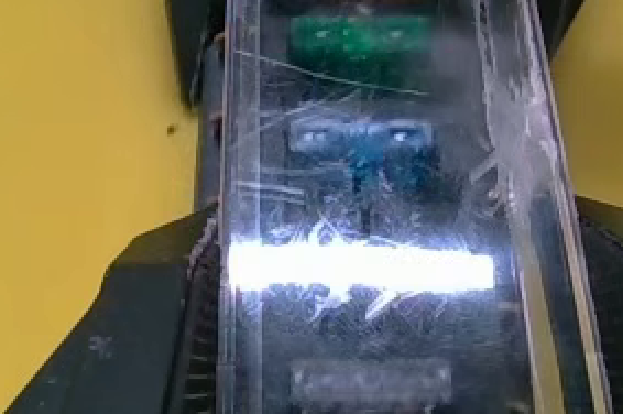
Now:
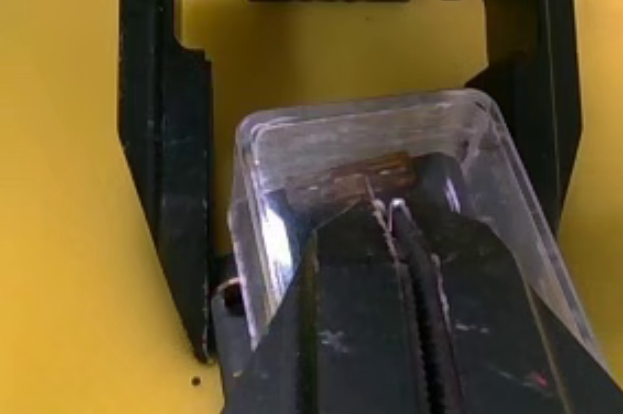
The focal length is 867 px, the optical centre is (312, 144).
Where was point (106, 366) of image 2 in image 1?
[103, 99]
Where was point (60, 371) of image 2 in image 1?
[60, 94]
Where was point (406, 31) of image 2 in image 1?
out of view
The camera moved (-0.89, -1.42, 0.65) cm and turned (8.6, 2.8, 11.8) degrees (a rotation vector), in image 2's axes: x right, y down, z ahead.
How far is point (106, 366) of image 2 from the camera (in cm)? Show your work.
In image 1: (103, 99)
Lens distortion: small
With the camera's turn undone = (103, 99) rotated by (-8.6, -2.8, -11.8) degrees = (65, 278)
Disparity in y = 278 - 366 = -88 px
Pixels from centre = 278 - 144 = 134 px
Depth = (focal length * move down - pixels from centre * move ahead) / disparity = (867 * (-1.42) - 134 * 0.65) / (-88) = (-1231.14 - 87.1) / (-88) = -1318.24 / (-88) = 15.0 cm
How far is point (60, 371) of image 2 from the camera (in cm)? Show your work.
In image 1: (60, 94)
Lens distortion: small
With the camera's turn undone = (60, 94) rotated by (-8.6, -2.8, -11.8) degrees = (20, 282)
Disparity in y = 282 - 371 = -89 px
Pixels from centre = 282 - 144 = 138 px
Depth = (focal length * move down - pixels from centre * move ahead) / disparity = (867 * (-1.42) - 138 * 0.65) / (-89) = (-1231.14 - 89.7) / (-89) = -1320.84 / (-89) = 14.8 cm
